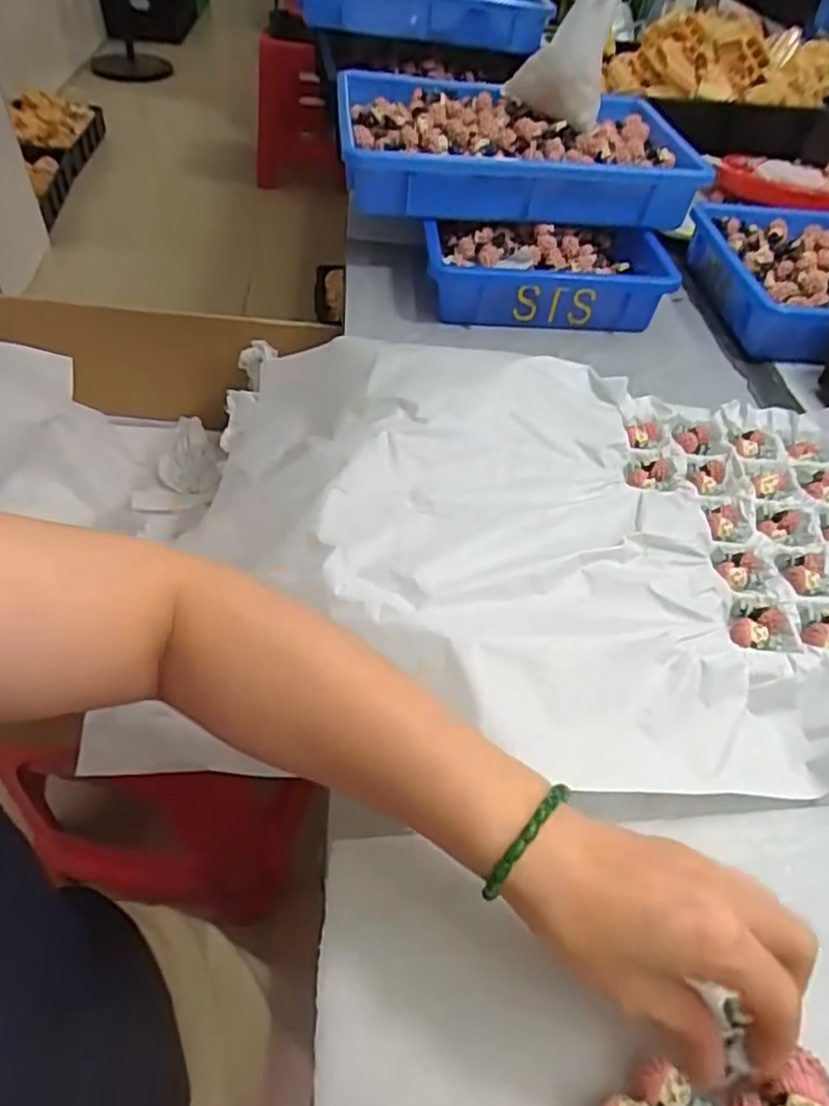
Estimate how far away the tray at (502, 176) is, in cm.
74.7
